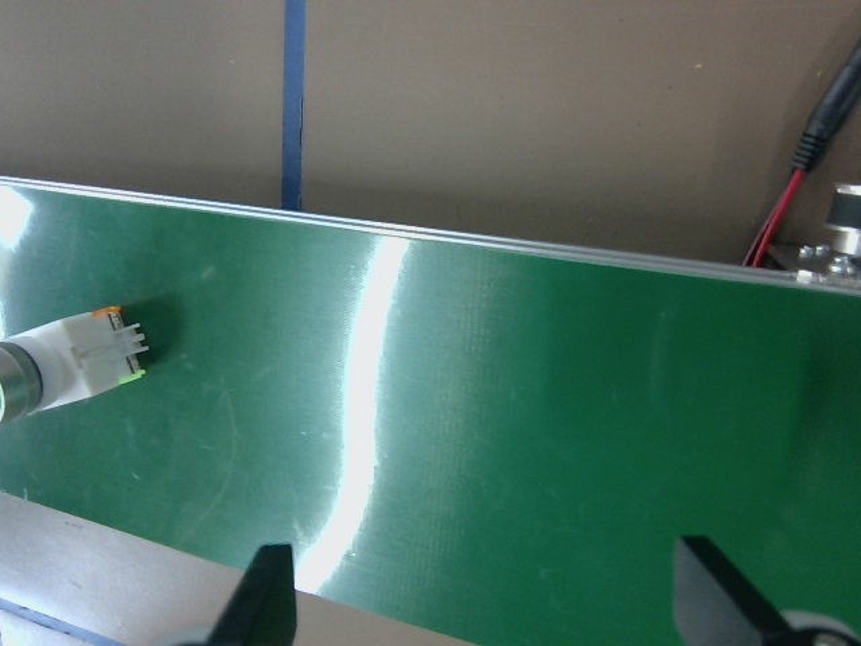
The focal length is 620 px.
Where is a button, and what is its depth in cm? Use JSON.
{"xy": [76, 364], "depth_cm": 23.7}
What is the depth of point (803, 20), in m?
0.22
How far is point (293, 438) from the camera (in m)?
0.24
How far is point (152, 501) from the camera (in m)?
0.27
